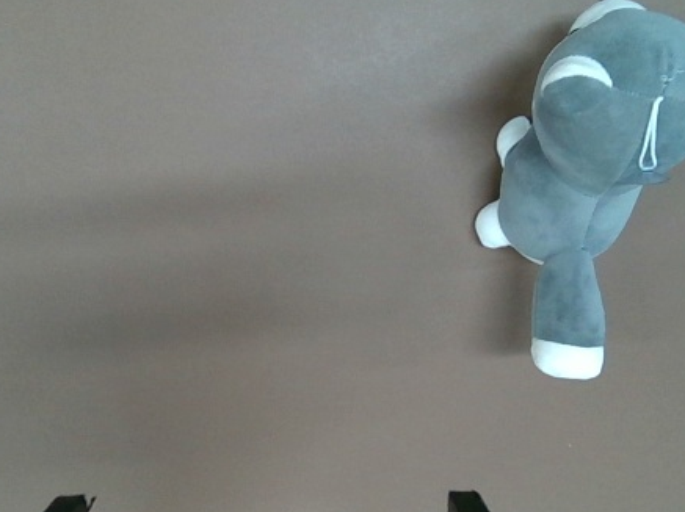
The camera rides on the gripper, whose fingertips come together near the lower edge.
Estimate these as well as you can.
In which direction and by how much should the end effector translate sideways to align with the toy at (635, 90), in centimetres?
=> The left-right offset of the toy at (635, 90) with respect to the end effector is 21.0 centimetres to the right.
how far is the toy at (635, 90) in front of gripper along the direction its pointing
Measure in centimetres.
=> Only counting the approach direction, the toy at (635, 90) is forward of the fingertip plane by 21.7 centimetres.
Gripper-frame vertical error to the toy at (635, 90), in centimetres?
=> The TCP, moving up or down in the gripper's frame to center on the toy at (635, 90), needs to go 15.1 centimetres up.
